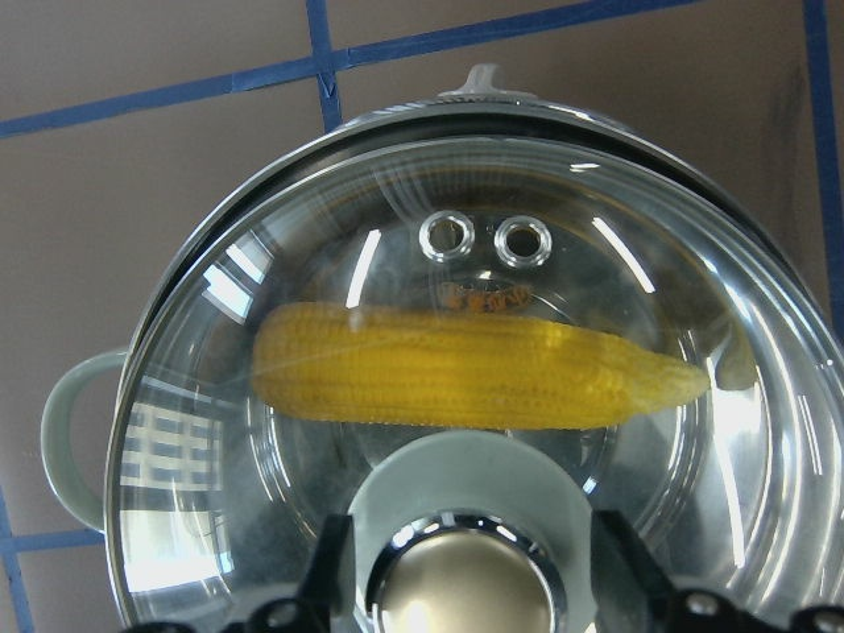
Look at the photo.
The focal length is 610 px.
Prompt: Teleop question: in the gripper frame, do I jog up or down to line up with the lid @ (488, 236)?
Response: up

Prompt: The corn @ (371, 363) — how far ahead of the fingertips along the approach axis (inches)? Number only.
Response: 3.0

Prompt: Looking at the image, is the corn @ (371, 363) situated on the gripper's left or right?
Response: left

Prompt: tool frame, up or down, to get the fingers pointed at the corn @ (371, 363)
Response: up

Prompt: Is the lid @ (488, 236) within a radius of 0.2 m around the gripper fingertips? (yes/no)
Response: yes

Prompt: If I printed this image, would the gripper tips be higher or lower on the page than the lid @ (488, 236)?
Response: lower

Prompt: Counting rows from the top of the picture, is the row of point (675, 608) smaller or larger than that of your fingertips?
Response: larger

